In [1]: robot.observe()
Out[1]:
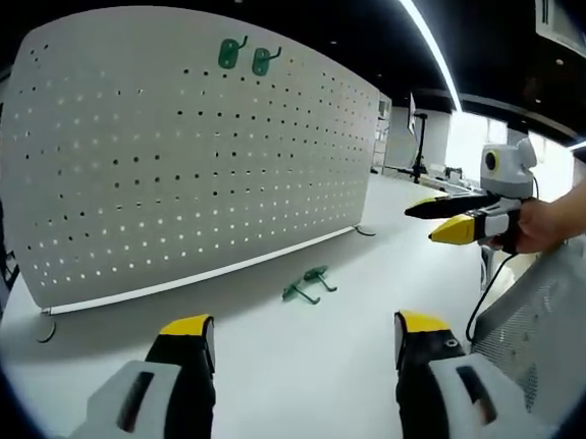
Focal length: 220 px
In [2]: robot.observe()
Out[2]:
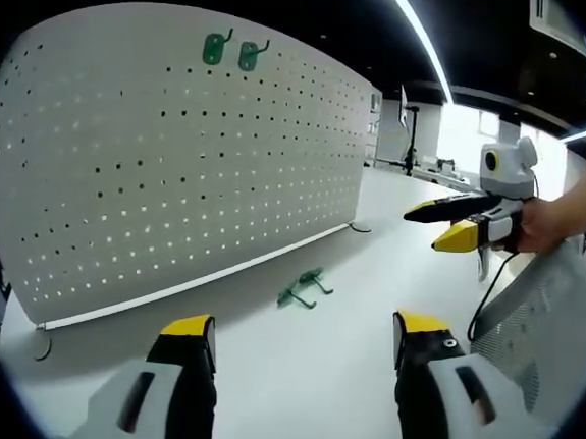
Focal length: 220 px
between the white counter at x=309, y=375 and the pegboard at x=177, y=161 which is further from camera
the pegboard
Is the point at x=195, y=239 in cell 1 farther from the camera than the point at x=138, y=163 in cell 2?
yes
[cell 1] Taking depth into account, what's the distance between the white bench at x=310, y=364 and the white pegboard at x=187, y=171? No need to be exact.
0.26 m
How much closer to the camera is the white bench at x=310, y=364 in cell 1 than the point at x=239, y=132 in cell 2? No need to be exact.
0.08 m
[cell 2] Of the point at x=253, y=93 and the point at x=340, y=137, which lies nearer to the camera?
the point at x=253, y=93
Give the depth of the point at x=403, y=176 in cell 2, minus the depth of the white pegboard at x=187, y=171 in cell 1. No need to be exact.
1.44 m
